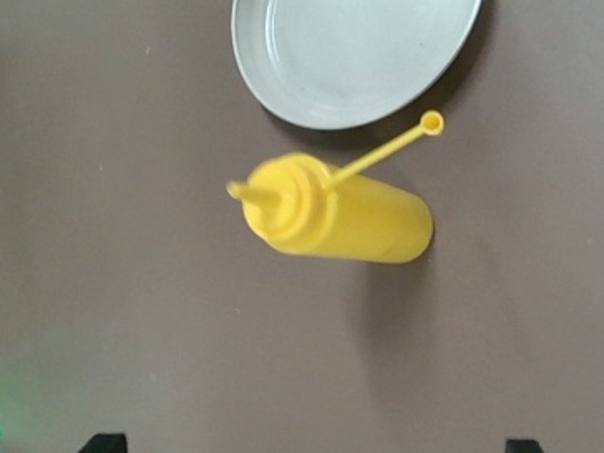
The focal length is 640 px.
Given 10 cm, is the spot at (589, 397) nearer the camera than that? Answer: No.
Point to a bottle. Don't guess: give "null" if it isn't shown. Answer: (336, 218)
